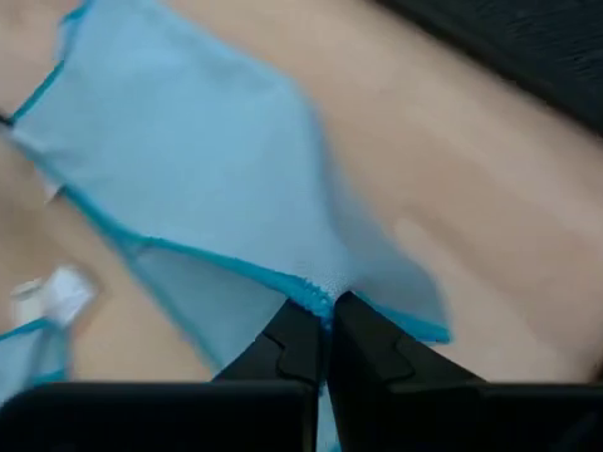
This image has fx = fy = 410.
Question: Find the distance between pixel column 550, row 339 and the camera. Answer in a sentence.
Answer: Pixel column 550, row 339 sits about 0.270 meters away.

Question: Guess how far pixel column 106, row 59 is from the lens. Answer in a sentence.
Answer: I'd say 0.321 meters.

Question: Where along the depth axis is pixel column 180, row 166, counting from the camera? Tell me briefly.
Answer: Close to 0.300 meters.

Question: What is the depth value of pixel column 15, row 258? Tell me briefly.
Answer: Around 0.297 meters.

Question: Farther one, pixel column 270, row 328 or pixel column 132, row 221? Answer in a sentence.
Answer: That would be pixel column 132, row 221.

Question: From where this photo was taken, how far away is pixel column 131, row 70? Tell me briefly.
Answer: Close to 0.317 meters.

Question: How much distance lies between pixel column 15, row 258 and pixel column 106, row 59, point to point? Answer in a sentence.
Answer: They're about 0.174 meters apart.

